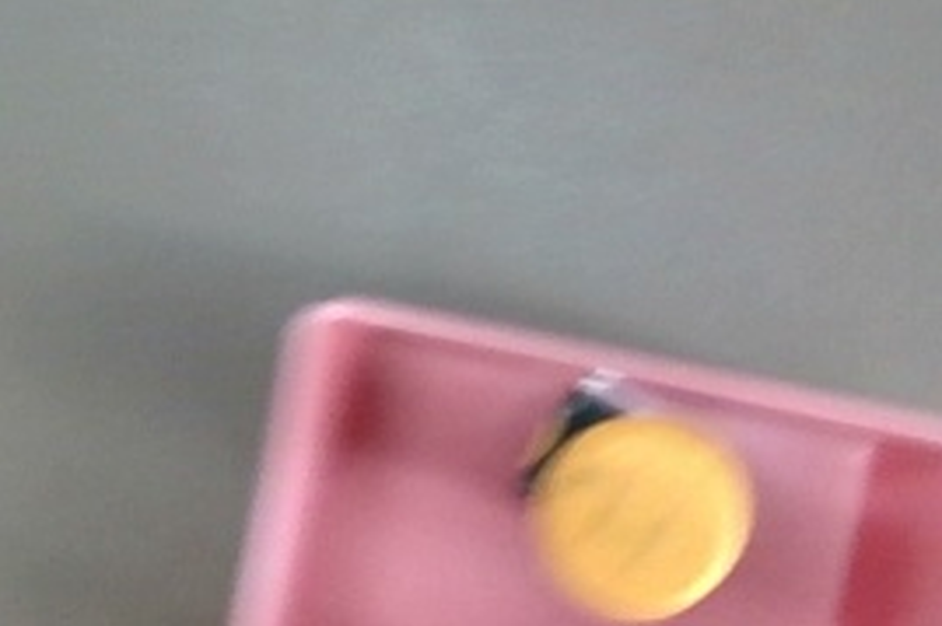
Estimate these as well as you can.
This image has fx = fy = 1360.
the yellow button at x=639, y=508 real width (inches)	1.6
